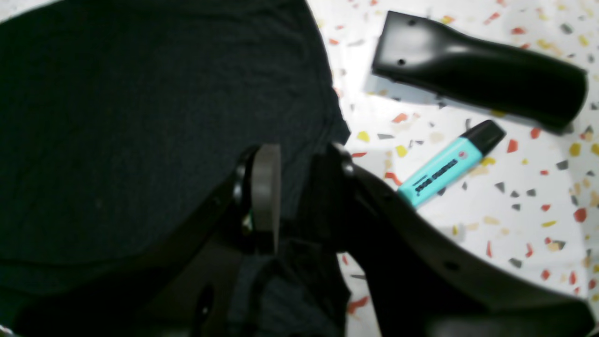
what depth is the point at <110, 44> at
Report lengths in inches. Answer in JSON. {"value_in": 10.7}
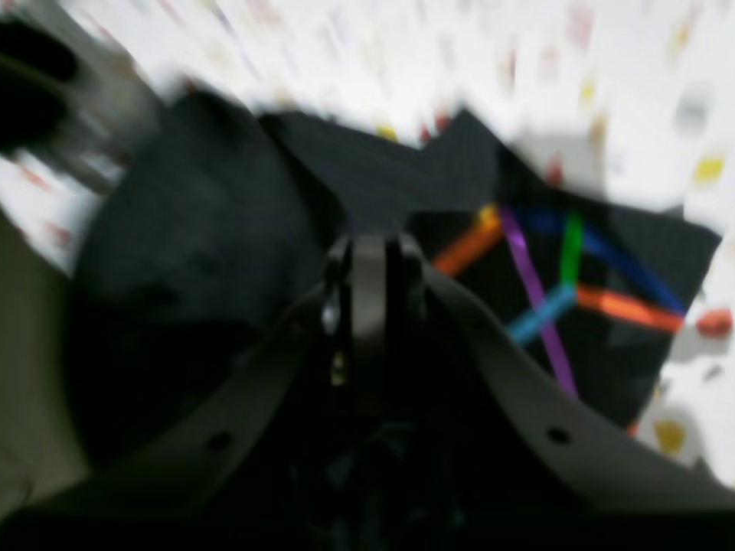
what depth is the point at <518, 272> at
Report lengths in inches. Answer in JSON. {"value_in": 8.2}
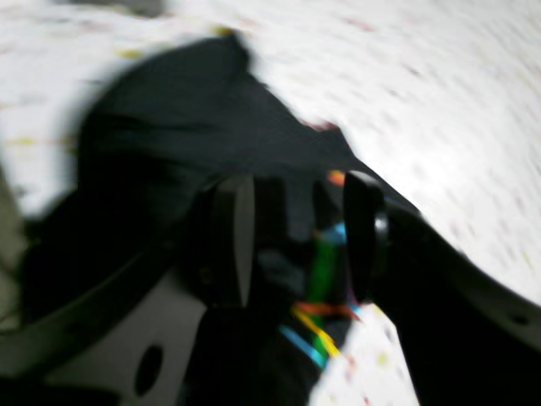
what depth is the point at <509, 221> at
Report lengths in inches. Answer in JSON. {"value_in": 11.6}
